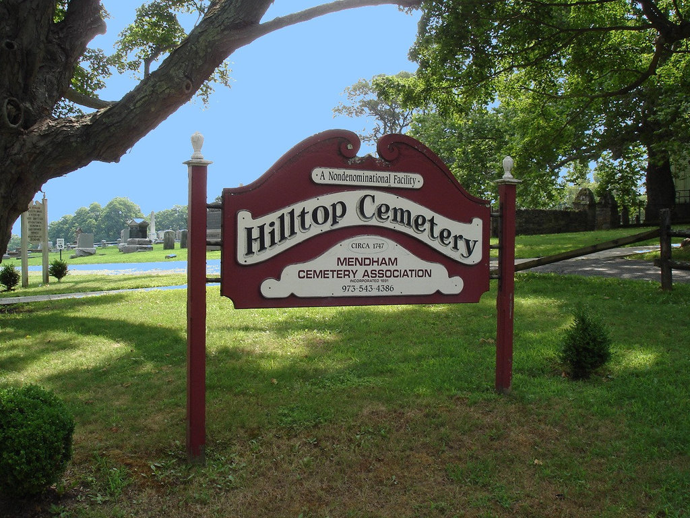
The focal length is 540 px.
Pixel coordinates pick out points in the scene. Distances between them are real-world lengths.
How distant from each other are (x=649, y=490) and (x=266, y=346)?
458 centimetres

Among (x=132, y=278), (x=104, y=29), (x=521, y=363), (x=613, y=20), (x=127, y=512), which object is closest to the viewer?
(x=127, y=512)

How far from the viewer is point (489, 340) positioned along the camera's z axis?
22.3ft

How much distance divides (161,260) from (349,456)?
2458cm

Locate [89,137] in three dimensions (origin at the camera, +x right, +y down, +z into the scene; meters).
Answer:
(-3.09, -1.47, 6.54)

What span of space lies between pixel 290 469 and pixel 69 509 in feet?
4.46

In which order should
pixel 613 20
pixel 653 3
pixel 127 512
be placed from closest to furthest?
pixel 127 512 < pixel 653 3 < pixel 613 20

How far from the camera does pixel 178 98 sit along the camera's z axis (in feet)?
23.9

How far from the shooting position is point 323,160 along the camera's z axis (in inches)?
162

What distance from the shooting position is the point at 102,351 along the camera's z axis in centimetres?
701

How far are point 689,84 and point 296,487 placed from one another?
1316 centimetres

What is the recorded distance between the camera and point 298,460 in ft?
12.5

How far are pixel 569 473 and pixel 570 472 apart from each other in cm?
3

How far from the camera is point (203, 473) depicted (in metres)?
3.63

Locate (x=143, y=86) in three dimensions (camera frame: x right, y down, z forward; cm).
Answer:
(-265, -227, 710)

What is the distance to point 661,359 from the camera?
5.75 metres

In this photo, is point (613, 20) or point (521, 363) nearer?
point (521, 363)

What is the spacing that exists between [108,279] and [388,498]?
1594cm

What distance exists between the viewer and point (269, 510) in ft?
10.6

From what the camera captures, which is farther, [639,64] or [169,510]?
[639,64]

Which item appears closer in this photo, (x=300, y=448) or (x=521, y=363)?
(x=300, y=448)

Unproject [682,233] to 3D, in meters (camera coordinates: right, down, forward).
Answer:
(5.43, -0.41, 8.67)

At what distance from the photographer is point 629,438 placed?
4082 millimetres
